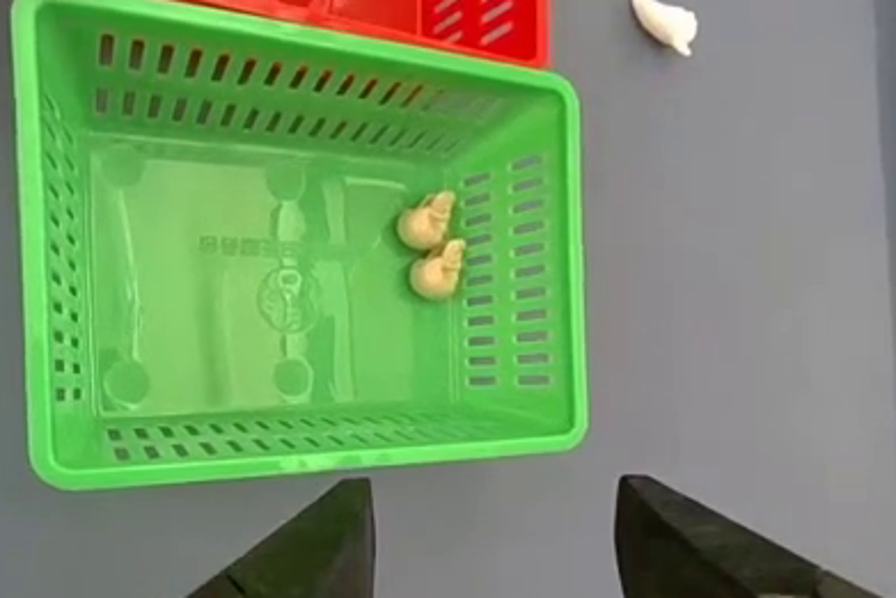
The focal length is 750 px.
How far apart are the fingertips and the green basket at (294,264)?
approx. 15.7 centimeters

